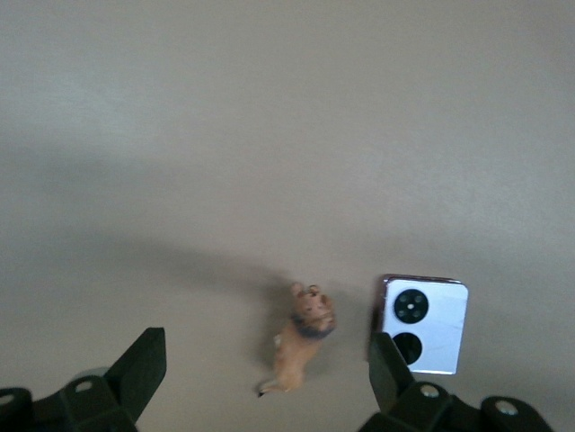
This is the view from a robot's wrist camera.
**What distance is there between the lion statue located at (301,337) and the point at (465,353)?**
Around 17.4 cm

**Along the viewing direction, how far away is the lion statue located at (301,337)?**
Around 25.5 cm

**Estimate how far from the lens the point at (289,325) is.**
Around 26.5 cm

**In this picture, how far from the camera is the point at (263,82)?**
Around 29.2 cm

**What is the distance between the camera and the point at (167,344)?**
Around 31.5 cm

**From the camera, how far is the point at (36,189)?**
Around 29.7 cm

**If I'm looking through this camera, how far away is the point at (259,104)?**
Around 29.4 cm

